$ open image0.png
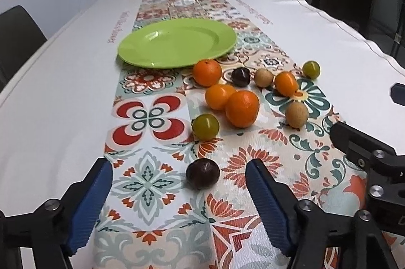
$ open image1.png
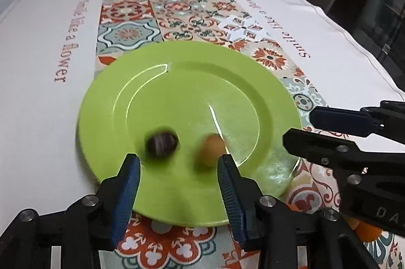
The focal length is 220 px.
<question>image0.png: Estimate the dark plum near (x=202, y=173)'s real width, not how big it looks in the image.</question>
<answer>0.030 m or so.</answer>
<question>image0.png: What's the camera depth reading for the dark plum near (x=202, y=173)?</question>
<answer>Depth: 0.177 m.</answer>
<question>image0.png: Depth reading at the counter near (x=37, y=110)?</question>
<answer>It's roughly 0.307 m from the lens.</answer>
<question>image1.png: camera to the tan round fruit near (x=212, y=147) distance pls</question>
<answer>Around 0.179 m.</answer>
